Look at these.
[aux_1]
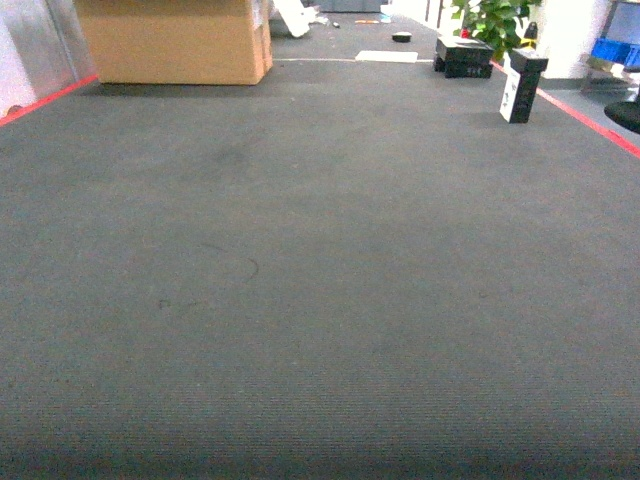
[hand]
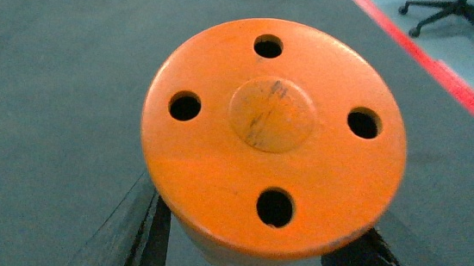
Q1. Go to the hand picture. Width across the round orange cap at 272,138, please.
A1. 4.9cm.

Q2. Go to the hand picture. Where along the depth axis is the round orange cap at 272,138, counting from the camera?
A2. 6.4cm.

